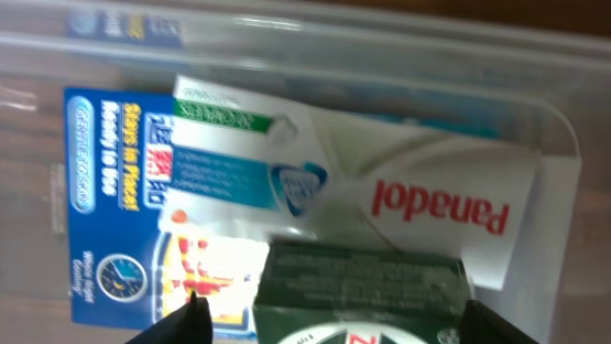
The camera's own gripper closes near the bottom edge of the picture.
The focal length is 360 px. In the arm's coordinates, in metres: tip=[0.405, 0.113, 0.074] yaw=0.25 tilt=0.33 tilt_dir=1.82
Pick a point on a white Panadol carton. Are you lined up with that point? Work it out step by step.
White Panadol carton: at (293, 170)
Spot straight below the gripper: (335, 327)
Offset right in the picture ≈ -0.013 m
Offset up in the picture ≈ 0.042 m
Picture right, in the arm's axes = (cos(yaw), sin(yaw)) = (cos(0.25), sin(0.25)) = (0.969, 0.247)
Picture up, in the arm's axes = (-sin(yaw), cos(yaw)) = (-0.247, 0.969)
Move = offset right * picture right + offset up * picture up = -0.013 * (0.969, 0.247) + 0.042 * (-0.247, 0.969) = (-0.023, 0.037) m
Target = tip + move = (0.405, 0.113) + (-0.023, 0.037) = (0.382, 0.150) m
Distance to move = sqrt((-0.023)^2 + 0.037^2) = 0.044 m
Lined up (within 0.02 m)? 0.044 >= 0.02, so no
